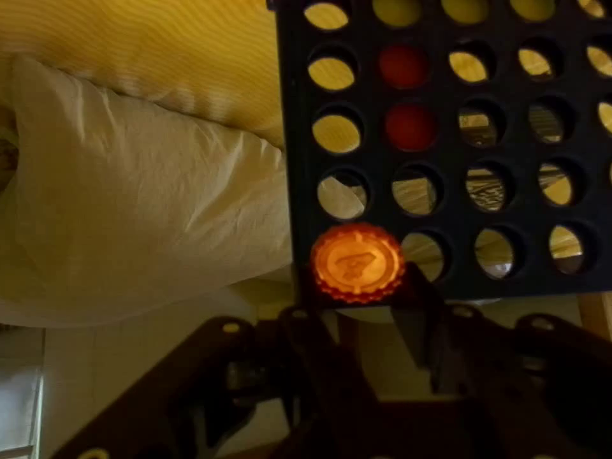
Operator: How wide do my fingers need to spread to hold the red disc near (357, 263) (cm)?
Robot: Approx. 3.0 cm.
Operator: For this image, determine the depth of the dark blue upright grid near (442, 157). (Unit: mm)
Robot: Approx. 218 mm.
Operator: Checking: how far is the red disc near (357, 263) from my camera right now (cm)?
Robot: Approx. 15.3 cm.
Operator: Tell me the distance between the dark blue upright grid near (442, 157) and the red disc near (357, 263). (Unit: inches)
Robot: Approx. 3.7 in.
